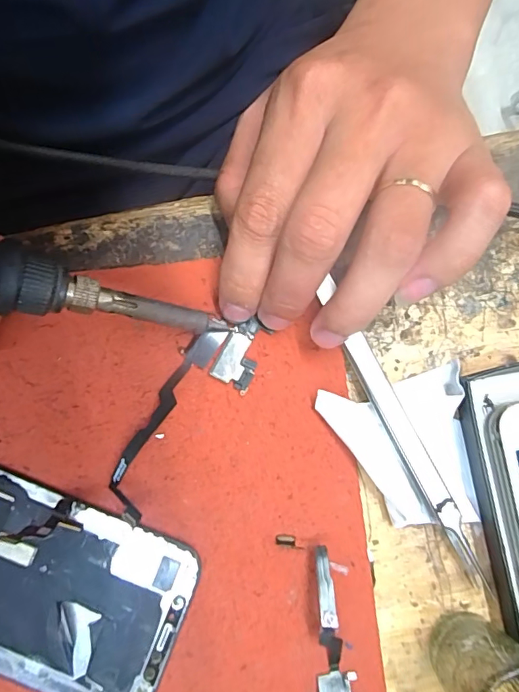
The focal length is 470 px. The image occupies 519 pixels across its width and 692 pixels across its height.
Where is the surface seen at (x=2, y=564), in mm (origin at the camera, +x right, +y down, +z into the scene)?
(-99, 84, 183)

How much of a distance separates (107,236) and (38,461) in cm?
9.9

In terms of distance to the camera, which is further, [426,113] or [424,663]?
[424,663]

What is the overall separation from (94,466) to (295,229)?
12.3cm

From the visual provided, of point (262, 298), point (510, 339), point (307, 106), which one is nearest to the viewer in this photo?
point (307, 106)

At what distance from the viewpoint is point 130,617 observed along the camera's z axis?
7.13 inches

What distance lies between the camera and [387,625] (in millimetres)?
187

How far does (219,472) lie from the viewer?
190 millimetres

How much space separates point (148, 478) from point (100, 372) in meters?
0.047

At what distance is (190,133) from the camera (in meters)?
0.338

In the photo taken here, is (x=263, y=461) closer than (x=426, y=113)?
No

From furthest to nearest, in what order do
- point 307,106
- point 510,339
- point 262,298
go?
1. point 510,339
2. point 262,298
3. point 307,106

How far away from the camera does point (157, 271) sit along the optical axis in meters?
0.200

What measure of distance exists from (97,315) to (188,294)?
1.54 inches

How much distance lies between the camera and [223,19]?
0.991 ft

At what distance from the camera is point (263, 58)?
13.23 inches

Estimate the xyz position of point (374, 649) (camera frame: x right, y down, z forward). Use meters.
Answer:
(0.044, 0.115, 0.180)

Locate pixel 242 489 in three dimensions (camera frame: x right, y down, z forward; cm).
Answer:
(-0.7, 5.7, 18.9)

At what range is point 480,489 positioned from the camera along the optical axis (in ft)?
0.606

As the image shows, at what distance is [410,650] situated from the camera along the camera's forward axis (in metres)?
0.185

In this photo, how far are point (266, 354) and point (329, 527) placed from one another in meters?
0.073

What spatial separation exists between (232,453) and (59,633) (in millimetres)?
93
